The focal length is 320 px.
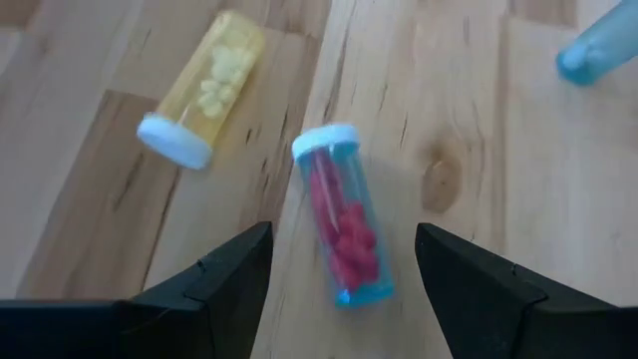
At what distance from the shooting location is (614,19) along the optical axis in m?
0.14

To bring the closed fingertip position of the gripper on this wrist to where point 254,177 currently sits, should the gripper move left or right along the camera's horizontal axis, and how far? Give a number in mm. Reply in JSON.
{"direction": "left", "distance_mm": 38}

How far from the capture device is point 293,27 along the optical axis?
0.511ft

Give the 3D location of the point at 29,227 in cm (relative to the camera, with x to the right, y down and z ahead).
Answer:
(-11.1, 1.7, 12.2)

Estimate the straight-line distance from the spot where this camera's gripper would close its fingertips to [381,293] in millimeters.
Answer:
24

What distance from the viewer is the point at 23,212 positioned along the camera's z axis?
4.84 inches

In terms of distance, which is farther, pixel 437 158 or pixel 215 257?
pixel 437 158

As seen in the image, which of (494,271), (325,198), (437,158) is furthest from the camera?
(437,158)

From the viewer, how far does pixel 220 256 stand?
77mm

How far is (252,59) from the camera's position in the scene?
0.15 metres

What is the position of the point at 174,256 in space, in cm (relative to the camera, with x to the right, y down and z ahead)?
(-5.6, 2.9, 12.4)

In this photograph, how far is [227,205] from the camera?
130 millimetres

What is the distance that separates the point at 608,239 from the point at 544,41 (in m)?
0.10

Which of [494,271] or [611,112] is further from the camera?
[611,112]

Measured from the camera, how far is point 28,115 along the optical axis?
0.437ft

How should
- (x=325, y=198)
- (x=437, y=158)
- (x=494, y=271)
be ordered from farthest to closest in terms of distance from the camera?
(x=437, y=158) → (x=325, y=198) → (x=494, y=271)

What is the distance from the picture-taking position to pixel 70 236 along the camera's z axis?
122 millimetres

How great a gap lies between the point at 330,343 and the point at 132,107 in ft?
0.42

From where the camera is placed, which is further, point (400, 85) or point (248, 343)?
point (400, 85)

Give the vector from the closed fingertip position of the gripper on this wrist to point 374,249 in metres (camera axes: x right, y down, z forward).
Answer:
(0.009, 0.006, 0.008)

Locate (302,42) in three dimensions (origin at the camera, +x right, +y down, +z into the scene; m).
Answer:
(-0.009, -0.067, 0.154)

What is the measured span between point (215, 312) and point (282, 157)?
86mm

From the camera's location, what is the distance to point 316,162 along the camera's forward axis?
0.12m

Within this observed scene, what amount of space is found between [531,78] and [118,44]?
198mm

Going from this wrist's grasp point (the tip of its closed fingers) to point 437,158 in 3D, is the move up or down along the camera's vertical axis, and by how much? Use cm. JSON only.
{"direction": "up", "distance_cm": 3.0}

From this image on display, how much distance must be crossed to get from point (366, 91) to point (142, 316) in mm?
133

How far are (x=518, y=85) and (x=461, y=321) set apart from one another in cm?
12.9
